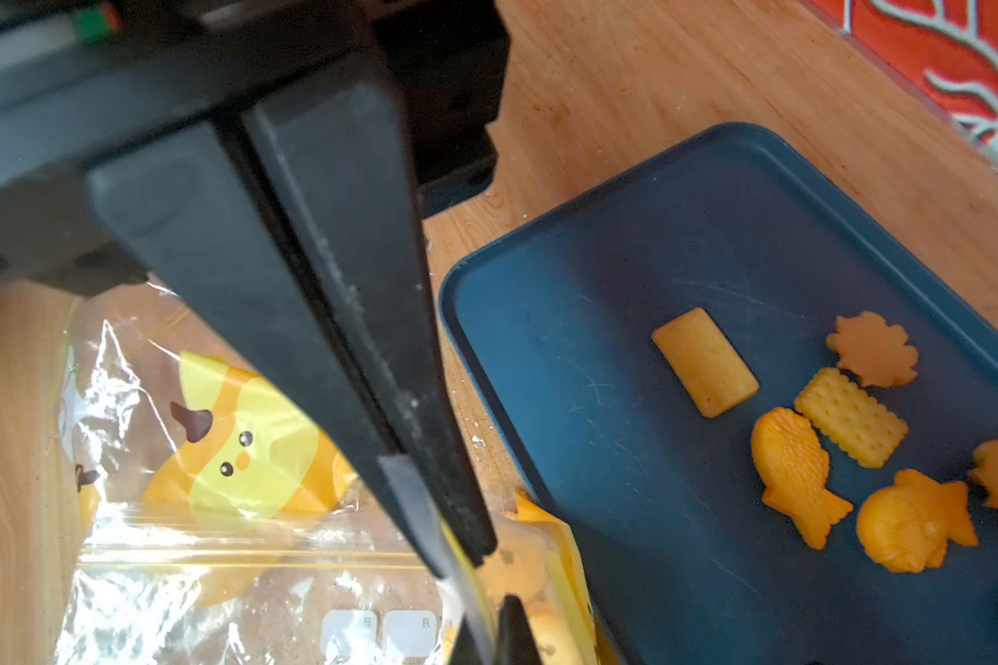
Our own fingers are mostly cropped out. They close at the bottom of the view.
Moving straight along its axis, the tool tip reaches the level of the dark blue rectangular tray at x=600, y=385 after 0.178 m.
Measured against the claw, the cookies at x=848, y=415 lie right.
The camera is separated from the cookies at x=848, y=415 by 0.248 m.
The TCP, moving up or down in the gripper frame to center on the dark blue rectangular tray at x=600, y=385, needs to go 0.047 m down.
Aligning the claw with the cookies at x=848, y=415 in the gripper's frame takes 0.188 m right and 0.048 m down.
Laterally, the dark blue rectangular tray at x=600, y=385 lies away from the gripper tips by 0.060 m right.
